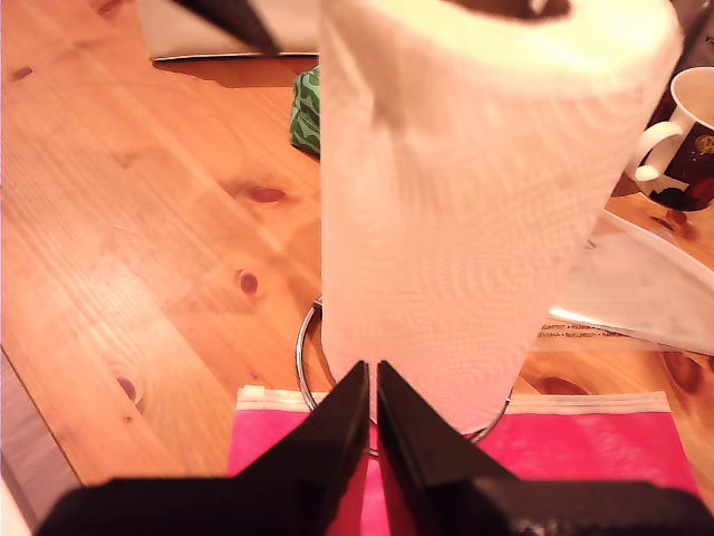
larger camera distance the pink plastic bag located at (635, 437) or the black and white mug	the black and white mug
